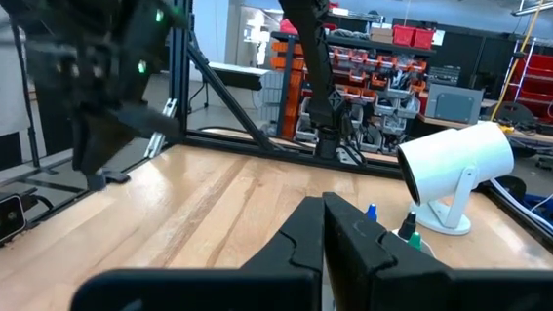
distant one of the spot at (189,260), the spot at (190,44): The spot at (190,44).
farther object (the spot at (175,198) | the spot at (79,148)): The spot at (175,198).
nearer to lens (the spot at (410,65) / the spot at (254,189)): The spot at (254,189).
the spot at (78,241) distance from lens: 38.7 centimeters.
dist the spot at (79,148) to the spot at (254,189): 29.2 centimeters.
